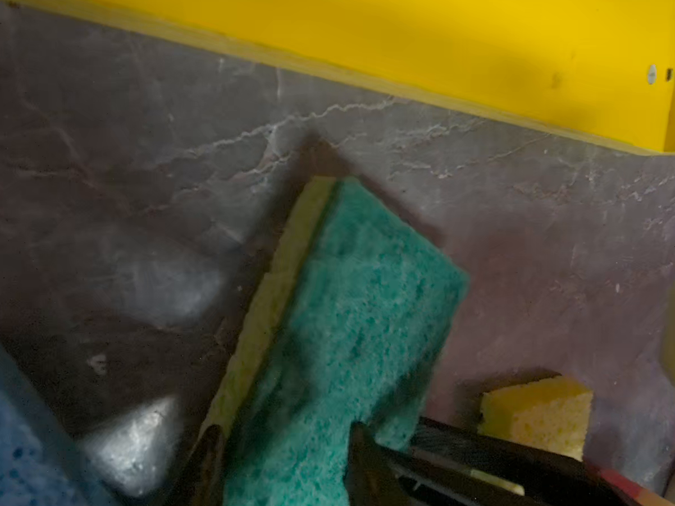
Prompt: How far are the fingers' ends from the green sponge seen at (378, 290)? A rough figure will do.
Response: 48 millimeters

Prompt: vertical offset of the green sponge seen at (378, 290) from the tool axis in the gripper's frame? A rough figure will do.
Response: 21 millimeters up

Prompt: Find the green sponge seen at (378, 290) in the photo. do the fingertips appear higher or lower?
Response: lower

